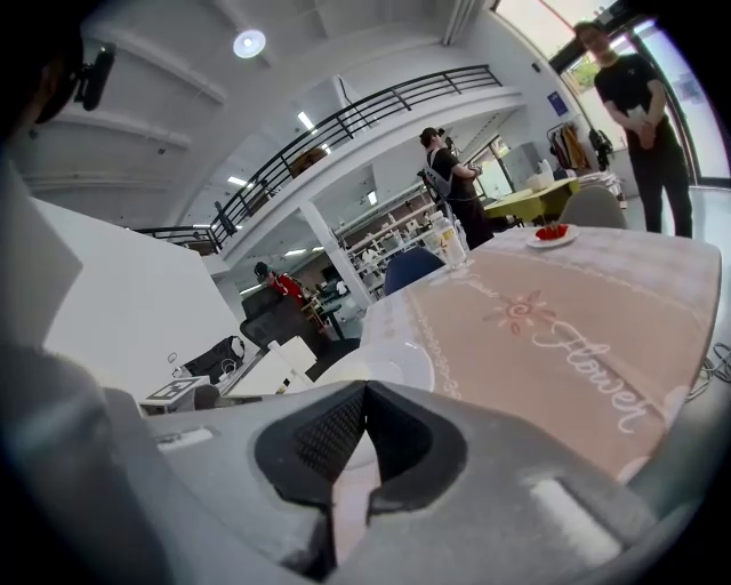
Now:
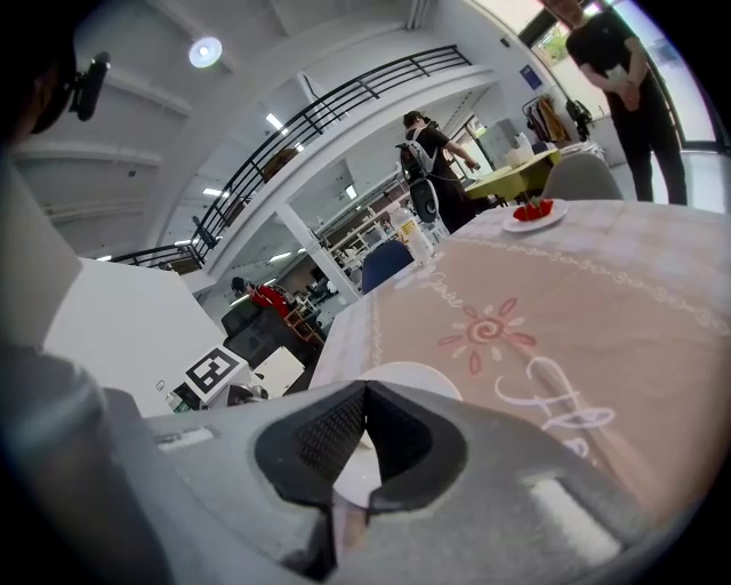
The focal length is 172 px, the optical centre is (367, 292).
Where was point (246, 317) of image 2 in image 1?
[265, 302]
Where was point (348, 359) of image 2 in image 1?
[397, 336]
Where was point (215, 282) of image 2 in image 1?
[229, 269]
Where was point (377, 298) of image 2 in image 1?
[413, 292]
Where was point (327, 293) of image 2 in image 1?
[335, 293]
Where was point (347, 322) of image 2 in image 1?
[385, 310]
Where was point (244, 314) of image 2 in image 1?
[264, 300]
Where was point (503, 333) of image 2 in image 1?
[533, 310]
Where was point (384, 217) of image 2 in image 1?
[401, 226]
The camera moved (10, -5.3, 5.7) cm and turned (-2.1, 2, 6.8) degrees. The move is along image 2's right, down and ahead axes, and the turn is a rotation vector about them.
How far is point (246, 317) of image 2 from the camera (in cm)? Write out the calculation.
Same point in image 1: (265, 302)
Lens distortion: too large to triangulate
Depth by eye ≈ 111.2 cm
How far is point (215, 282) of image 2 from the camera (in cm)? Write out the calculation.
Same point in image 1: (229, 269)
Lens distortion: too large to triangulate
Depth by eye ≈ 307.0 cm
